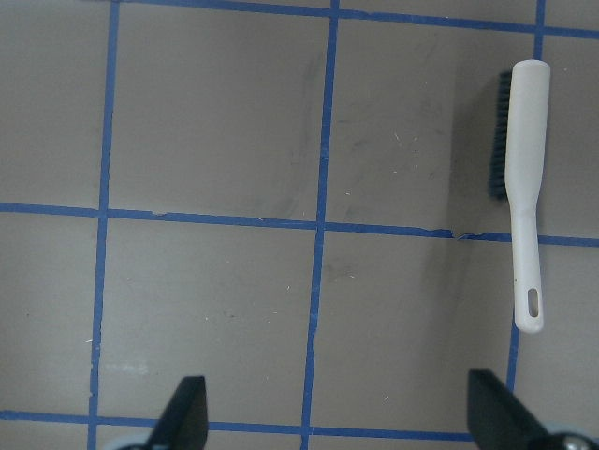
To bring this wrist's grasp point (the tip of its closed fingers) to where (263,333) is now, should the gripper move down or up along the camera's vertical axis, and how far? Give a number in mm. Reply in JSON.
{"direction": "down", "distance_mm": 64}

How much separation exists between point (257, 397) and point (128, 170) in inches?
11.64

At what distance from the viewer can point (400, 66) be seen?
488mm

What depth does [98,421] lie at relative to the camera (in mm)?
496

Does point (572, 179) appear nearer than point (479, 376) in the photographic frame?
No

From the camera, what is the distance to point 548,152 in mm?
497

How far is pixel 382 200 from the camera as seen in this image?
494 millimetres

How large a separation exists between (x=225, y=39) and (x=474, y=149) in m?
0.307

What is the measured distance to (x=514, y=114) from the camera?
17.55 inches

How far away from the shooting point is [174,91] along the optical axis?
0.482 meters

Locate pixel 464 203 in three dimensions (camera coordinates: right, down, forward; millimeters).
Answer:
(188, -26, 497)

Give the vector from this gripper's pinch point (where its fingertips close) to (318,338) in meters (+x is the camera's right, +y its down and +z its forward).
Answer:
(0.008, 0.071, 0.338)

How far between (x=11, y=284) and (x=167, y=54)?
1.019 feet

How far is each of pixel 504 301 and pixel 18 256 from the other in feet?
1.826

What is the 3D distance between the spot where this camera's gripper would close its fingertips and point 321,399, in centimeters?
37.0

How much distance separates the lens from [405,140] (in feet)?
1.614

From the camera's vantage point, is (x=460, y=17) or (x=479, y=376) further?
(x=460, y=17)

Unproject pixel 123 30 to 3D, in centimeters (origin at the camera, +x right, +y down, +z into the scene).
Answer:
(-19.6, -21.6, 47.7)

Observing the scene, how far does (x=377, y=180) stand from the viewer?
0.493 metres

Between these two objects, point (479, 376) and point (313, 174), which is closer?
point (479, 376)

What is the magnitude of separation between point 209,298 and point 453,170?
0.314 meters

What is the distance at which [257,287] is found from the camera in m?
0.494

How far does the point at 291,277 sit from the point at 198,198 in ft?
0.452

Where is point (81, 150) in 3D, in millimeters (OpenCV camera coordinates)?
(-243, -84, 482)

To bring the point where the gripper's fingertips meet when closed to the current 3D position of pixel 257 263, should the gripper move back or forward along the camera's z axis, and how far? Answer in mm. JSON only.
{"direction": "forward", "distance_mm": 333}
